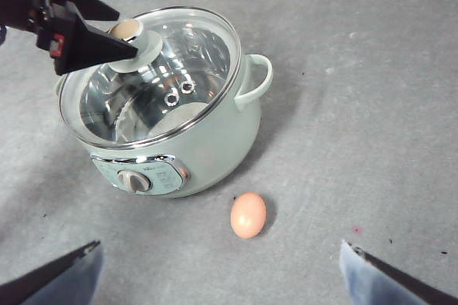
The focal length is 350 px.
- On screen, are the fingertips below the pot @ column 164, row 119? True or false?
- True
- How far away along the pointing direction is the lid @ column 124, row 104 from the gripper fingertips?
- ~39.2 cm
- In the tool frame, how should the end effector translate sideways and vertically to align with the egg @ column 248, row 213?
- Right: 2.3 cm, down: 10.9 cm
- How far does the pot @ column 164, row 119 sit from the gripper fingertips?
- ~43.0 cm
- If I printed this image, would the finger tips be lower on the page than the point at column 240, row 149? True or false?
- True
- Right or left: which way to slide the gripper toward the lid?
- Left
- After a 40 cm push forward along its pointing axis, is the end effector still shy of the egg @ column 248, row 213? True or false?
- False
